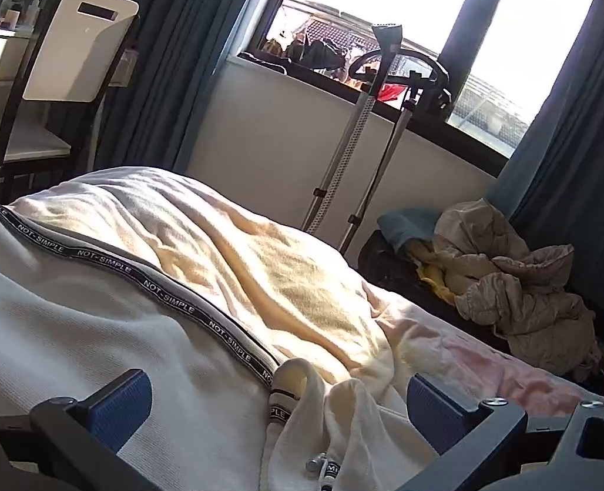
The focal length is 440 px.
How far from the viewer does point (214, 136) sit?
5.655 feet

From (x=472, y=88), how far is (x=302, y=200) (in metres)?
0.877

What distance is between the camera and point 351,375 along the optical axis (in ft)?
1.268

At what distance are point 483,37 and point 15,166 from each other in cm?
179.2

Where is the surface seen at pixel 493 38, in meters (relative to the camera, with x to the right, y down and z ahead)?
(0.822, -0.890, 1.612)

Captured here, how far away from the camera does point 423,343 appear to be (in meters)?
0.491

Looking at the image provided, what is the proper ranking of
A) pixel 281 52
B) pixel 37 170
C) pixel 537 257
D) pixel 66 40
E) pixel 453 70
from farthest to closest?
pixel 281 52, pixel 453 70, pixel 537 257, pixel 37 170, pixel 66 40

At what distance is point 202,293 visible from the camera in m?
0.393

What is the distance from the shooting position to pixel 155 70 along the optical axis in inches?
62.78

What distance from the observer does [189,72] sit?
1.590 metres

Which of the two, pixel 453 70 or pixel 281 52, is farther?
pixel 281 52

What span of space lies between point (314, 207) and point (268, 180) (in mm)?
285

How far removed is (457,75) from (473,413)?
6.052 ft

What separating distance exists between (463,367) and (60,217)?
0.476 m

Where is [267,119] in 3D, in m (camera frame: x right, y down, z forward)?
(-0.133, -0.496, 1.680)

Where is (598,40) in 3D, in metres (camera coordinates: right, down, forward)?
(1.188, -0.830, 1.323)

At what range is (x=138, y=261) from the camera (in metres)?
0.292

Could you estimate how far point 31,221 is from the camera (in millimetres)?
273

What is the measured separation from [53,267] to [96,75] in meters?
1.108

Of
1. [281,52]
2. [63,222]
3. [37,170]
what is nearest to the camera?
[63,222]

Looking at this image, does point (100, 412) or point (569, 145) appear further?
point (569, 145)

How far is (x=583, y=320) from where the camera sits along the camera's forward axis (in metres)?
1.217

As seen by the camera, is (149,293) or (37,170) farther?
(37,170)
